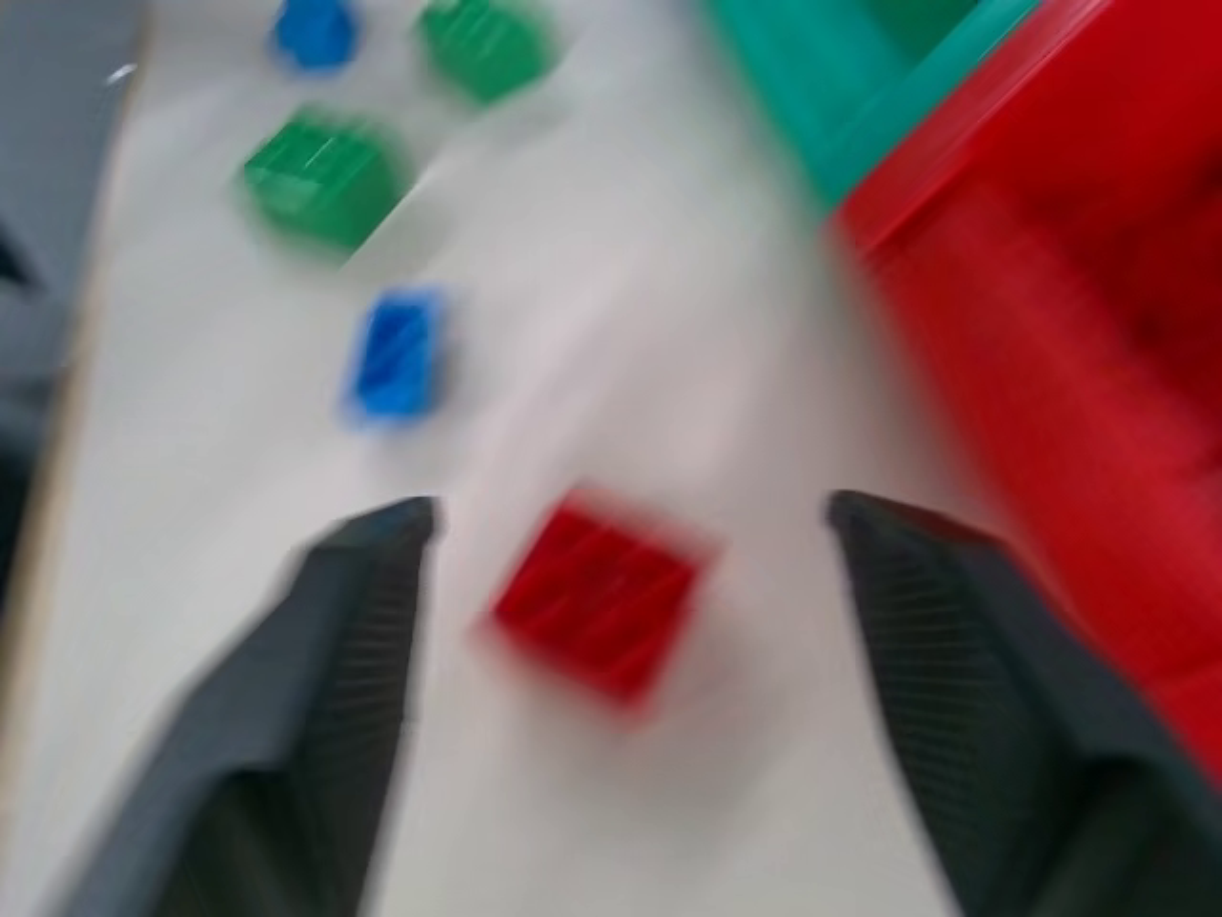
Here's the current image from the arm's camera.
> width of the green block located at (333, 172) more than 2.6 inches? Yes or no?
no
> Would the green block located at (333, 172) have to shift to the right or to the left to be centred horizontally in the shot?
right
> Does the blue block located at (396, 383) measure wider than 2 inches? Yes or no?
no
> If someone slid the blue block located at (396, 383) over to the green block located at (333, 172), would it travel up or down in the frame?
up
